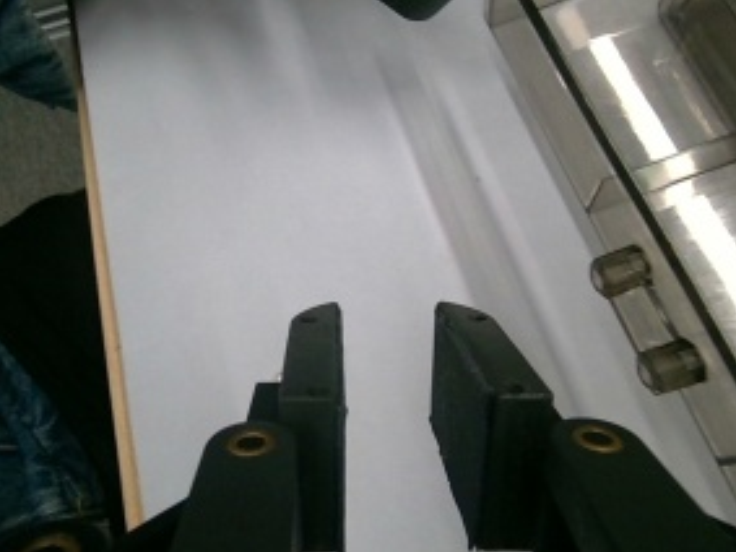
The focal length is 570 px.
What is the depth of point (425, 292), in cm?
18.9
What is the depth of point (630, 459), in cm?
6.6
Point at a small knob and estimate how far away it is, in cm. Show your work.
Location: (622, 266)
Endpoints: (595, 281), (645, 261)
Span in the image = √((645 - 595)² + (281 - 261)²) = 54 px
Real span ≈ 1.2 cm
Distance = focal length · real span / span in the image = 570 · 1.2 / 54 = 12.7 cm
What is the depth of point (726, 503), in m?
0.159
